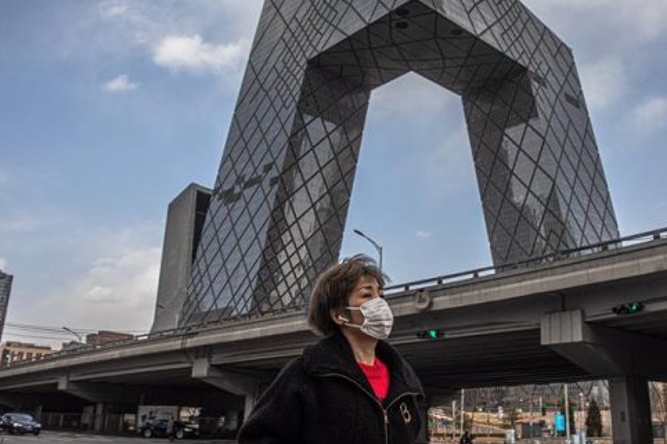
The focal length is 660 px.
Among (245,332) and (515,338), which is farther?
(245,332)

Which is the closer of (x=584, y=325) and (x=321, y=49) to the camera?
(x=584, y=325)

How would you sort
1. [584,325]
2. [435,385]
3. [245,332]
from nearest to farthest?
[584,325]
[245,332]
[435,385]

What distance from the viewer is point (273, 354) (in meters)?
35.8

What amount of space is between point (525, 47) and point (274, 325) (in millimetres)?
44985

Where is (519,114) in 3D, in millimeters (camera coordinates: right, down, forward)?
(18306, -10627, 63847)

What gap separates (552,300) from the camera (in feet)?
77.2

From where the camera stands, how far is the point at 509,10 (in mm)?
66004

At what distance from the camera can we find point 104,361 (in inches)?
1961

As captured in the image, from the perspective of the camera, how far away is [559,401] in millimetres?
77099

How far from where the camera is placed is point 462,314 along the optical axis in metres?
26.4

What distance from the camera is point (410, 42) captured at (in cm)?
5976

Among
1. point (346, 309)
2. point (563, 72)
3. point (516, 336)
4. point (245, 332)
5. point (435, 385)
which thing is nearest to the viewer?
point (346, 309)

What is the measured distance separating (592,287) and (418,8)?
124ft

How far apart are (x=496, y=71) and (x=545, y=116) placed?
670 centimetres

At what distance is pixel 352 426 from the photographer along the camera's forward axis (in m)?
2.69

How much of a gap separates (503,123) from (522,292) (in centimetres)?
4463

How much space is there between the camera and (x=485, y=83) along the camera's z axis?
220ft

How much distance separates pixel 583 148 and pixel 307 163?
3056 centimetres

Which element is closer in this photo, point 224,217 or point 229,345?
point 229,345

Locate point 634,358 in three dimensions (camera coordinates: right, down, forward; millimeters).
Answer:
(11768, 5359, 25302)

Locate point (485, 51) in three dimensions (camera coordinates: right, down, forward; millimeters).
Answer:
(14032, -15775, 60190)

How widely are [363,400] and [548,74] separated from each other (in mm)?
71539
